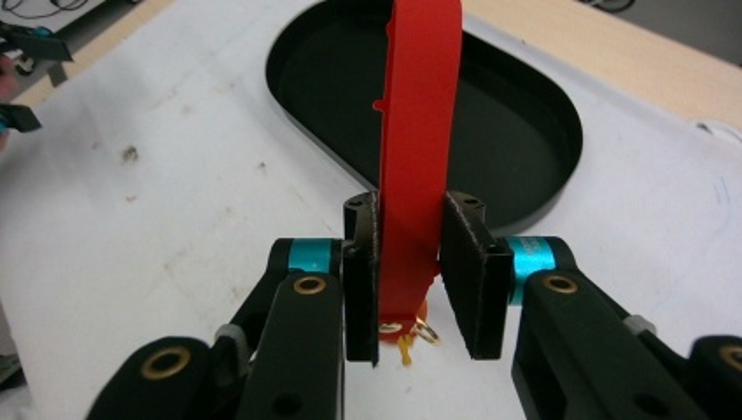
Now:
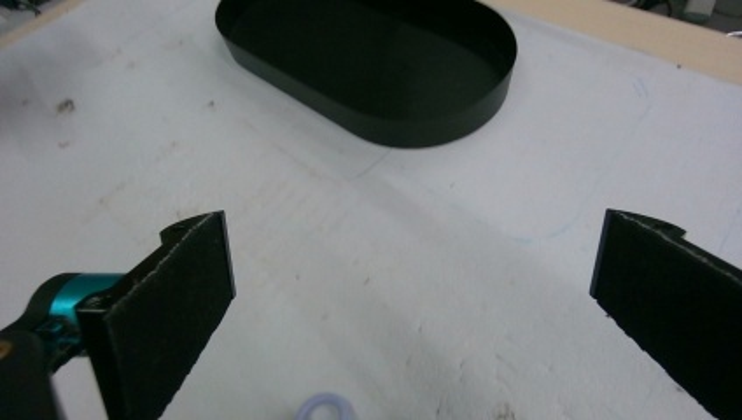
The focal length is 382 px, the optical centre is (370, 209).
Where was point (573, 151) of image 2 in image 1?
[631, 264]
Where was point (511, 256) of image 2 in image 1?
hidden
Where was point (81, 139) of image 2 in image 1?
[144, 193]
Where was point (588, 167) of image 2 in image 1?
[647, 286]
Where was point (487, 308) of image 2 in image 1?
out of view
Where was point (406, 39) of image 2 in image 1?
[461, 101]
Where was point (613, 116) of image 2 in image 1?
[683, 223]
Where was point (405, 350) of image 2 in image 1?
out of view
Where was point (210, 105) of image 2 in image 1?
[261, 167]
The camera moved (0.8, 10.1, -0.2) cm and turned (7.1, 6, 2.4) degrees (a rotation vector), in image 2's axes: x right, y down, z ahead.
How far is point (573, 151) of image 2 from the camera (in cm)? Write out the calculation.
In image 1: (631, 264)
Lens distortion: small
With the camera's turn undone = (631, 264) rotated by (-7.1, -6, -2.4) degrees = (584, 298)
Shift in y = 298 − 151 = 147 px
Pixels from centre = 298 − 209 = 89 px
Depth = (focal length × move down − pixels from centre × move ahead) / shift = (382 × 10.1 − 89 × (-0.2)) / 147 = (3858.2 − (-17.8)) / 147 = 3876 / 147 = 26.4 cm
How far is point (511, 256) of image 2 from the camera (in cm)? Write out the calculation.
In image 1: hidden, so can't triangulate
Depth ≈ 22.8 cm
